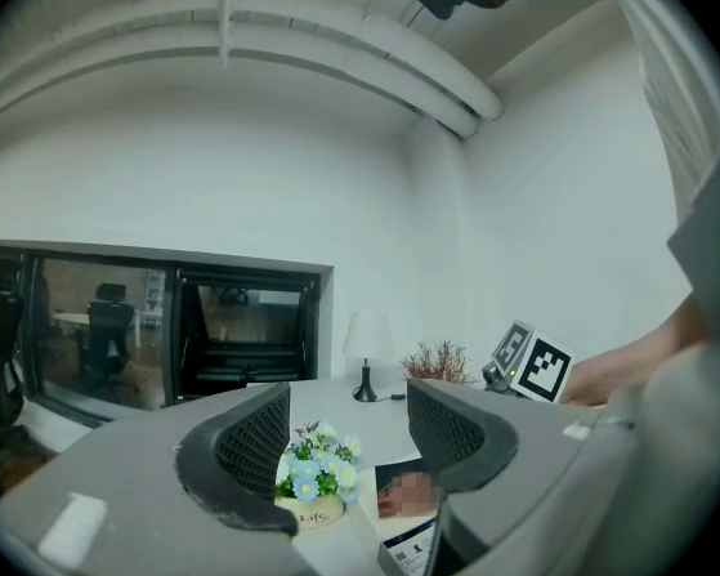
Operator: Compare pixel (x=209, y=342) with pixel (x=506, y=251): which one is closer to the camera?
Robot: I'd say pixel (x=506, y=251).
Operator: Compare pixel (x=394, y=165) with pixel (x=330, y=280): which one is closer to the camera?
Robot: I'd say pixel (x=330, y=280).
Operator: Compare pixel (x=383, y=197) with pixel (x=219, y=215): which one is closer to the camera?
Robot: I'd say pixel (x=219, y=215).
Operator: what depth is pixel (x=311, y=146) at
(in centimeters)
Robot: I'd say 103.1 centimetres.
